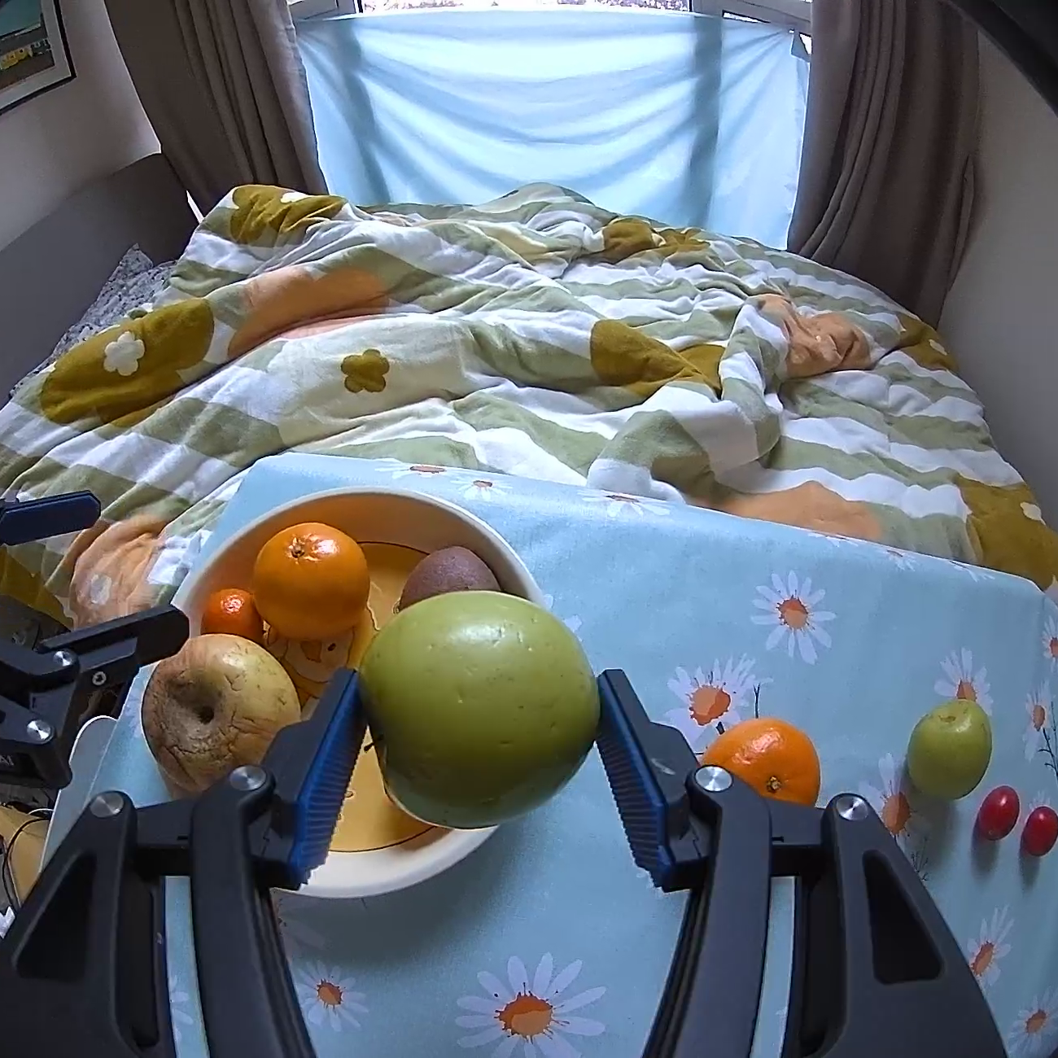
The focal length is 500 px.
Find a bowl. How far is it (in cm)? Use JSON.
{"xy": [382, 850], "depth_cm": 18.6}
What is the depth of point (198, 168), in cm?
93.6
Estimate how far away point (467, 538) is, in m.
0.243
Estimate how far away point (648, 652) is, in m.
0.235
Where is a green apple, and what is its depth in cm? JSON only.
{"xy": [481, 703], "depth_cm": 9.2}
